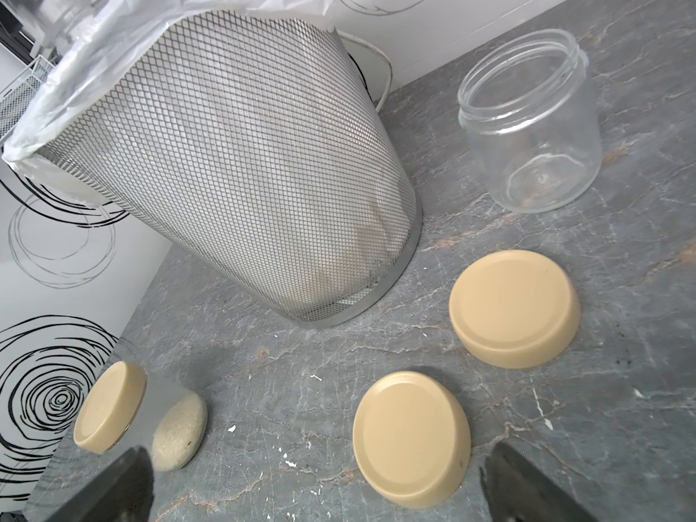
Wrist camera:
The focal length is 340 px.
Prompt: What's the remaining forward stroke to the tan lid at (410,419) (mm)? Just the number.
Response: 112

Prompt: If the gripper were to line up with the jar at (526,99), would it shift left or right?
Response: right

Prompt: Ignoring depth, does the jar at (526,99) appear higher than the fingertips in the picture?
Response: yes

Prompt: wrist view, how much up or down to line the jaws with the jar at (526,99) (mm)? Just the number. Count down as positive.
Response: -79

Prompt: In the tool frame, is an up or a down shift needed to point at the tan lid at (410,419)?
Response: down

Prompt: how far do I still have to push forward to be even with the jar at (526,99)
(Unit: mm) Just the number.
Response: 182

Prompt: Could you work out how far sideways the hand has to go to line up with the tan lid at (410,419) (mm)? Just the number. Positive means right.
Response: 63

